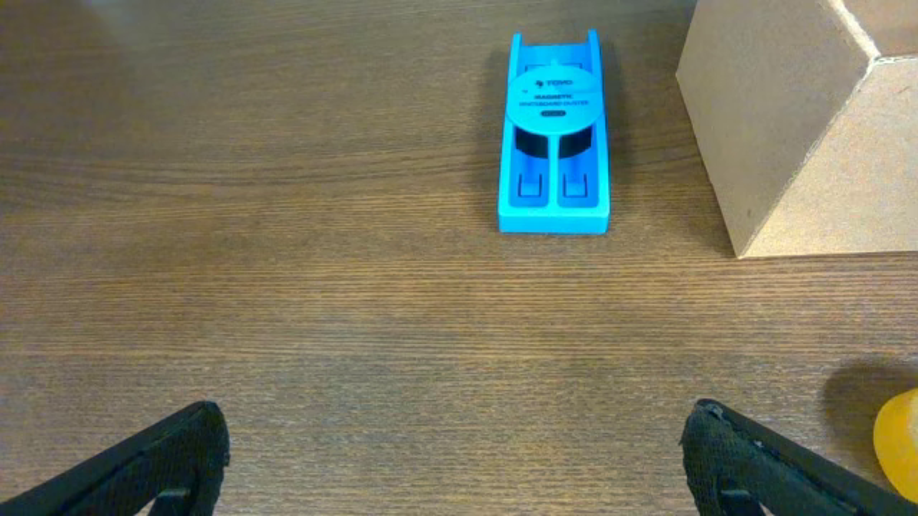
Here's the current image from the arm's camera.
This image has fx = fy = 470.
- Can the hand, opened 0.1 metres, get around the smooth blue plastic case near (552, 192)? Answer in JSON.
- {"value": true}
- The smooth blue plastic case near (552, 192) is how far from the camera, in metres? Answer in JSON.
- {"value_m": 0.223}
